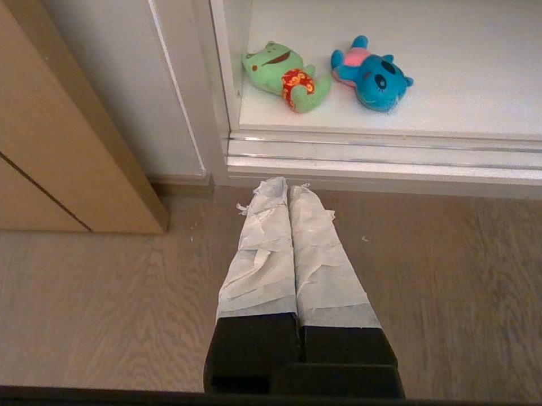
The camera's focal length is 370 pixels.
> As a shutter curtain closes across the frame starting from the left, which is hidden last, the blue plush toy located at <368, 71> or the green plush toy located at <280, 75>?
the blue plush toy
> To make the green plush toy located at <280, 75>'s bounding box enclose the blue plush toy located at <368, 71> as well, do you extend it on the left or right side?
right
